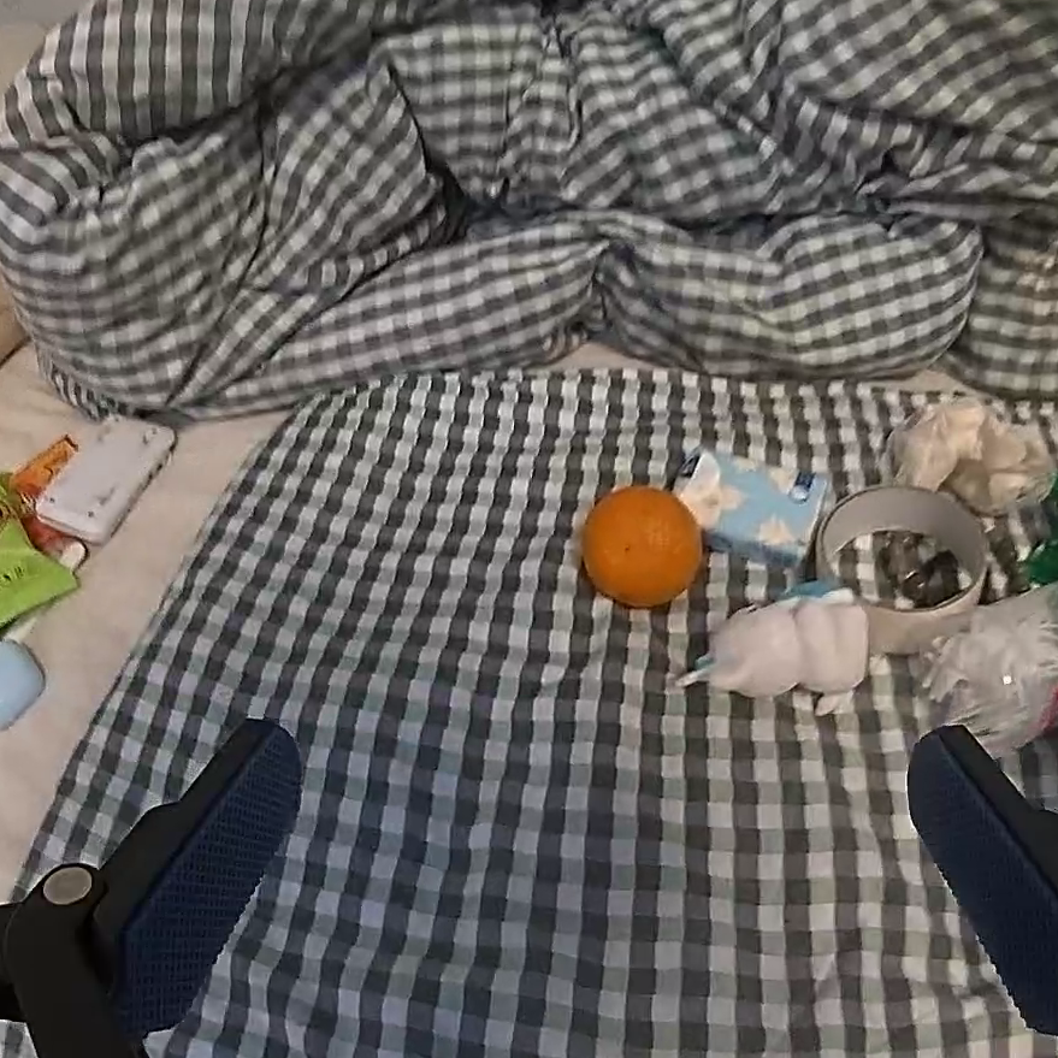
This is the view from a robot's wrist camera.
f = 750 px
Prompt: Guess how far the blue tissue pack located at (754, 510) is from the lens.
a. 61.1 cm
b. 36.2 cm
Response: b

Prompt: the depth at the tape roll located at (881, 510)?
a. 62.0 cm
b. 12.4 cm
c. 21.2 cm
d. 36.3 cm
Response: d

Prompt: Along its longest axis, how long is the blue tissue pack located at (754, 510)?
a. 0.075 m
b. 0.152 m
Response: a

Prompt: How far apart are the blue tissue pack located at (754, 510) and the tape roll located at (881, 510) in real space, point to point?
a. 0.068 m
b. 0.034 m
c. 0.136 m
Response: a

